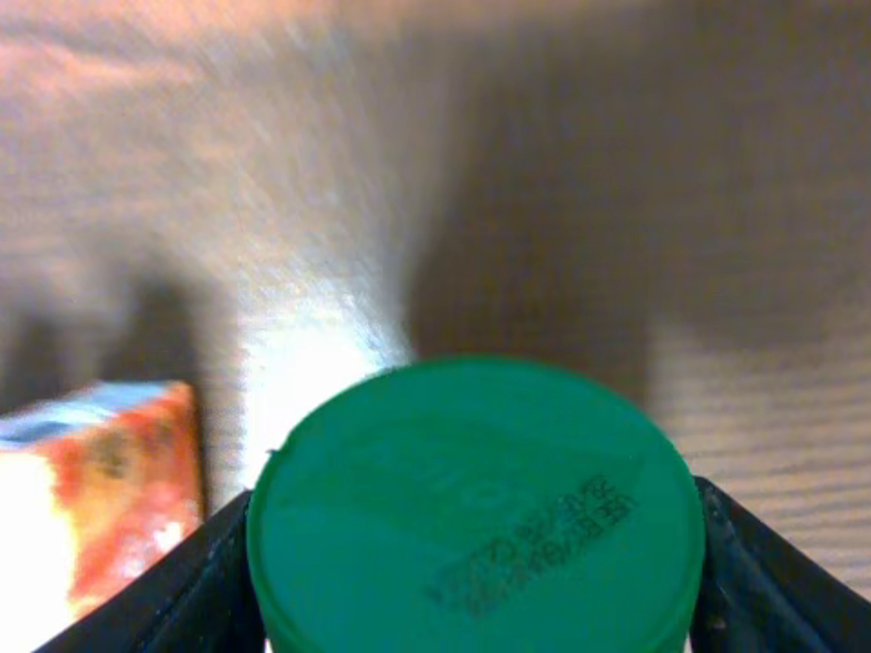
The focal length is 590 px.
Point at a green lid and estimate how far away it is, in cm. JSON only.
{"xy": [476, 523], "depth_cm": 7.5}
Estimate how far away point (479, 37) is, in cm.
13.3
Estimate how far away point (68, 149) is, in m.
0.14
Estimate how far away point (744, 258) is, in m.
0.14
